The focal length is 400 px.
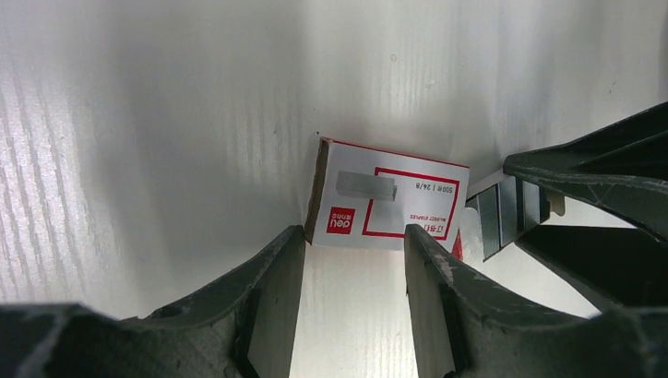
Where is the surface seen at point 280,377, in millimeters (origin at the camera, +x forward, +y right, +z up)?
(102, -13, -48)

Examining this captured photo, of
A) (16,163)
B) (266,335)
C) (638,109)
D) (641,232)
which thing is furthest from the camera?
(638,109)

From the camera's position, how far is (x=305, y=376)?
0.546 ft

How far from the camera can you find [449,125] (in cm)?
17.8

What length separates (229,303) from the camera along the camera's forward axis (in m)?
0.079

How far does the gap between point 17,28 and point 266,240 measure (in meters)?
0.092

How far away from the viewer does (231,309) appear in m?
0.075

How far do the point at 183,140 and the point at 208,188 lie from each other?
1.7 cm

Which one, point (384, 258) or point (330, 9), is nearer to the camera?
point (330, 9)

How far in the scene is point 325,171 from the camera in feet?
0.474

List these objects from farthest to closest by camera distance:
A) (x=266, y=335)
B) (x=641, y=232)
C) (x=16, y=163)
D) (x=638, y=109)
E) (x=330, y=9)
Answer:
(x=638, y=109)
(x=641, y=232)
(x=330, y=9)
(x=16, y=163)
(x=266, y=335)

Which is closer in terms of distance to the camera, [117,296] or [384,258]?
[117,296]

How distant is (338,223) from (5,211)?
98 mm

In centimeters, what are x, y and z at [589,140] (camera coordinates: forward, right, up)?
(17.0, 11.4, 2.2)

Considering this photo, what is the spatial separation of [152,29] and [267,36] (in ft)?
0.114

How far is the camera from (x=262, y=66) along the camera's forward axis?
13.6cm

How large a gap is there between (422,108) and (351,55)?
40mm

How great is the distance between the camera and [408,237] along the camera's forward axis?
13.5cm

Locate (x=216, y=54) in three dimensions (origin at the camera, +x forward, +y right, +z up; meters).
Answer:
(0.128, -0.037, 0.043)

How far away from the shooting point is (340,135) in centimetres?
15.4

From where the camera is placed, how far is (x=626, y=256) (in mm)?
164

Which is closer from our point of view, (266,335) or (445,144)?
(266,335)

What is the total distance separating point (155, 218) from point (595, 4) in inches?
9.73
